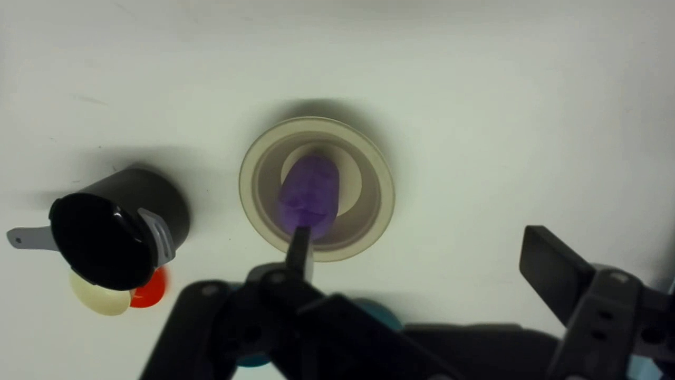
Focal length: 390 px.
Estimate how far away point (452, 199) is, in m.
0.398
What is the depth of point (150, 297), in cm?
48.2
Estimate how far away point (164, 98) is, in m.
0.390
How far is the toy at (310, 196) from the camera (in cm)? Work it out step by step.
Physical size ≈ 5.5 cm
Endpoints: (279, 194), (339, 199)
Size in the image = √((339 − 279)² + (199 − 194)²) = 60 px
Distance from the camera = focal length × physical size / size in the image = 390 × 5.5 / 60 = 35.8 cm
